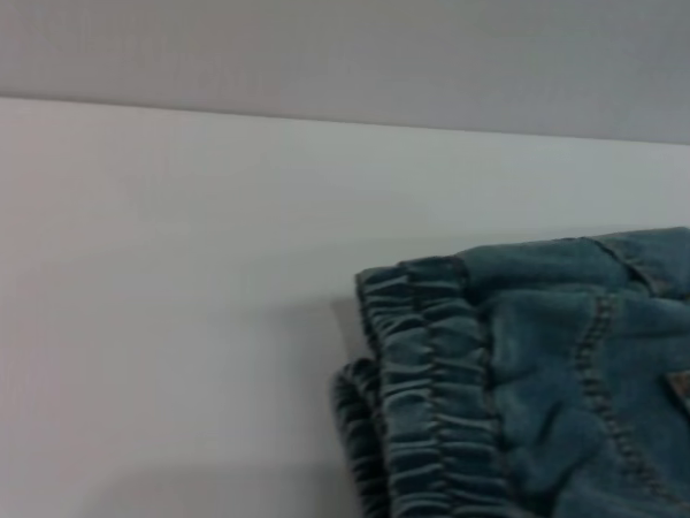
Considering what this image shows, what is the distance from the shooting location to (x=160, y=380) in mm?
259

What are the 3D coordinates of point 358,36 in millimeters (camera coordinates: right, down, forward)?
(6, -108, 342)

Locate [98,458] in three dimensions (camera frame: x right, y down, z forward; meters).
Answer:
(-0.082, 0.066, 0.235)

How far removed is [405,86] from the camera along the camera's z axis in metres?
0.37

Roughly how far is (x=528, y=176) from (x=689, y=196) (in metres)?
0.10

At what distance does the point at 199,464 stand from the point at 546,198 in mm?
241

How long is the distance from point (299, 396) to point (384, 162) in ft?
0.52

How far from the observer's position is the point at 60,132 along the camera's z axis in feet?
1.12

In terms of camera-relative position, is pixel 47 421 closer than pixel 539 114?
Yes

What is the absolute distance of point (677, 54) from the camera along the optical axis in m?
0.38

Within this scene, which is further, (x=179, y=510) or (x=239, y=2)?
(x=239, y=2)

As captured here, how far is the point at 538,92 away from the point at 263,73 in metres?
0.15

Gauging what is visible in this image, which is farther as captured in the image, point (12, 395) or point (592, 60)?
point (592, 60)

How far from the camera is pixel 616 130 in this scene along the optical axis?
16.47 inches

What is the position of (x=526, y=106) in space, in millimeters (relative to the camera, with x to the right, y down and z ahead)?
(101, -85, 394)

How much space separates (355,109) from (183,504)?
0.23 m

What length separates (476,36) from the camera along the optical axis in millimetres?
352

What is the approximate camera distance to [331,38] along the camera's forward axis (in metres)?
0.34

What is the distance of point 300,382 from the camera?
10.64 inches

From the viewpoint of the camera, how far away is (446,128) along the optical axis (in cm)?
39.9

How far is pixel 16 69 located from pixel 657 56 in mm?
326
